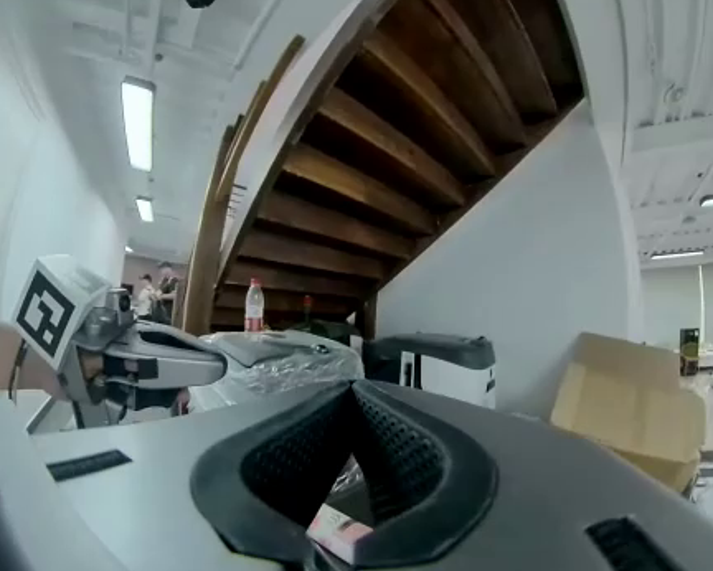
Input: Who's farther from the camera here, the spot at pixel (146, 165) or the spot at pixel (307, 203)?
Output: spot at pixel (146, 165)
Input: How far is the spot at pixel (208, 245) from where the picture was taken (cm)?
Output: 133
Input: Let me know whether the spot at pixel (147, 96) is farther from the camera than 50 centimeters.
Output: yes
